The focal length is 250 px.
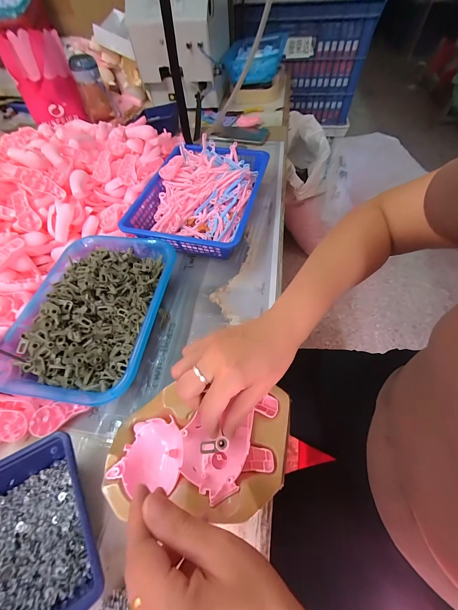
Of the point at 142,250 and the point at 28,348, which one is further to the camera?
the point at 142,250

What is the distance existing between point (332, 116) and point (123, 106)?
3.245 feet

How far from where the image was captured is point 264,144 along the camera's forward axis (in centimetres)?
66.1

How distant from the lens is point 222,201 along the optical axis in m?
0.483

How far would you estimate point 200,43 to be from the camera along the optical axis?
606 mm

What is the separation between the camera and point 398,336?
1.106m

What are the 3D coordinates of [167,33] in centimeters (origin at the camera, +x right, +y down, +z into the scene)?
(-10.6, -46.8, 43.7)

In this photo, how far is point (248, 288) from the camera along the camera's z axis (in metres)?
0.420

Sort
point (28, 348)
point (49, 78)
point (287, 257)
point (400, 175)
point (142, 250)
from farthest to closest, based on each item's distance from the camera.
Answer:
point (287, 257) > point (400, 175) > point (49, 78) > point (142, 250) > point (28, 348)

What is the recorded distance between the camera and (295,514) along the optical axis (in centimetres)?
40.0

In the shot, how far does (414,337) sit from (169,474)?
3.950 feet

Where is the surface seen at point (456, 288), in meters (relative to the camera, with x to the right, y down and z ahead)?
(1.039, -0.074, 1.162)

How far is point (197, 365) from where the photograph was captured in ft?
0.765

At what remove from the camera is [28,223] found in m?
0.433

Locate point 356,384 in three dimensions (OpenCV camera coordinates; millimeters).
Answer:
(252, 158, 503)

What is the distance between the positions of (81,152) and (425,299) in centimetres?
140.6

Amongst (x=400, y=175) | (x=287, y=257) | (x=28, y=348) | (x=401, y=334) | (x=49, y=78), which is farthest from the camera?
(x=287, y=257)

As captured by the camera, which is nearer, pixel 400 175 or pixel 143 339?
pixel 143 339

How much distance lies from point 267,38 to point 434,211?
849 millimetres

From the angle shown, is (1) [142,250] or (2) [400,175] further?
(2) [400,175]

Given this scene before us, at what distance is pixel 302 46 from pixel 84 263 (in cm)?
122.6

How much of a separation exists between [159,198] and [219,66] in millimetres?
450

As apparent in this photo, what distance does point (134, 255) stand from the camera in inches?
16.69
